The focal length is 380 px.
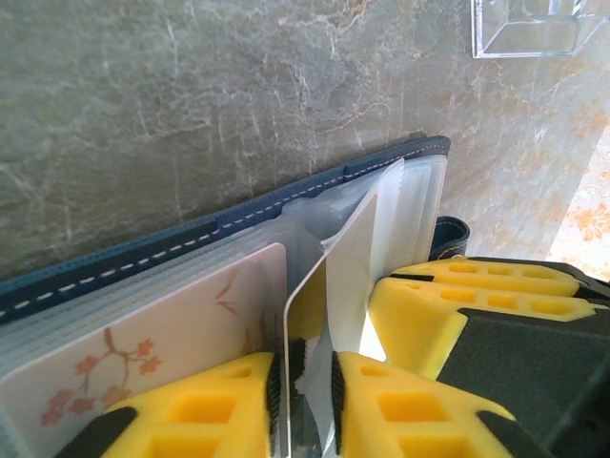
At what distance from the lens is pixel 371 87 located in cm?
10.2

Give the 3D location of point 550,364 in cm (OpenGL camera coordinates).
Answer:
(6.2, -3.3, -9.2)

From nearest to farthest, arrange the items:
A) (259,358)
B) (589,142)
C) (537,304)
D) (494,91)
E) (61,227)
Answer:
(61,227) → (259,358) → (537,304) → (494,91) → (589,142)

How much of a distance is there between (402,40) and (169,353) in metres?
0.10

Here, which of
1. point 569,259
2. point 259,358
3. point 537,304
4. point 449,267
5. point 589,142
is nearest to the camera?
point 259,358

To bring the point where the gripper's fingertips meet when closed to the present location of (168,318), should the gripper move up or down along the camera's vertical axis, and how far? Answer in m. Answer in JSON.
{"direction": "up", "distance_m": 0.019}

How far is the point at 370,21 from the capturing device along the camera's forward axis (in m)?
0.09

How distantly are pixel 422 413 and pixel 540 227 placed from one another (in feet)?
1.38

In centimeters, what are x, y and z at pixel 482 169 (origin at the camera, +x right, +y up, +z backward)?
(9.5, 3.2, -19.5)

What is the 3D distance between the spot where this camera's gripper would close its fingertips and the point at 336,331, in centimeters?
1.9

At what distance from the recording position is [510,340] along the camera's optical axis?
0.312ft

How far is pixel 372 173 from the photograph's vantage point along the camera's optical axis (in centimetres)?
11.1

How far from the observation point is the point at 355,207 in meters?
0.10

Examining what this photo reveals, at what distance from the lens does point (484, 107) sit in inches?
6.54

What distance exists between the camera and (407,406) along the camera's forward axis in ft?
0.23

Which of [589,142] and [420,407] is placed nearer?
[420,407]

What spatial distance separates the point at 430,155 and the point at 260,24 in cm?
8.3

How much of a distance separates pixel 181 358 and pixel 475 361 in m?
0.08

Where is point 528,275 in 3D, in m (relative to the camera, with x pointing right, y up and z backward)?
(0.083, -0.016, -0.135)

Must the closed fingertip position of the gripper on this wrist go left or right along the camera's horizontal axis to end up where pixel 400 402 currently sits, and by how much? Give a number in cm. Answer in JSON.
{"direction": "right", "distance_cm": 1.8}

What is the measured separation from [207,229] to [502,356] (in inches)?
3.21

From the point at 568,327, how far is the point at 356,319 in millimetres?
58

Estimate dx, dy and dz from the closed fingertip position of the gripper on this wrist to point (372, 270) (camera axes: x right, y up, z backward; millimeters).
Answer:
(22, 21, -30)

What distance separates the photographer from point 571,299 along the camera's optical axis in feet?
0.35

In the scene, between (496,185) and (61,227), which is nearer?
(61,227)

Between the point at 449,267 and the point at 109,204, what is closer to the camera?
the point at 109,204

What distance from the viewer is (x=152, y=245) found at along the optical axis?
6.8cm
